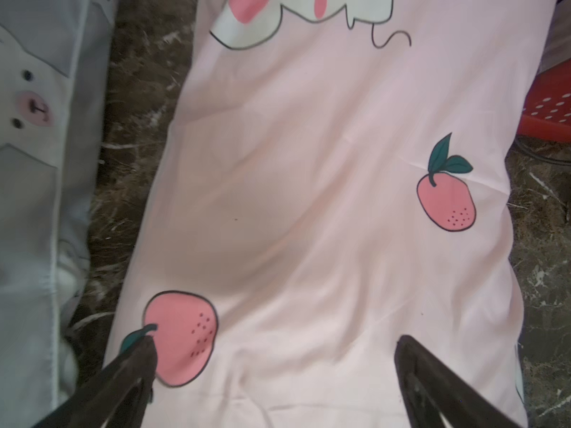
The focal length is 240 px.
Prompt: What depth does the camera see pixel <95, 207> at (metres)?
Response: 0.219 metres

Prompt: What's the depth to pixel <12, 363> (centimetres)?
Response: 13.1 centimetres

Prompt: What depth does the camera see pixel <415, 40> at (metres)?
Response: 0.178 metres

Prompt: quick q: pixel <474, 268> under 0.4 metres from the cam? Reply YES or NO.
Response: YES

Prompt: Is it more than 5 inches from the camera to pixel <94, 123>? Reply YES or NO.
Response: YES

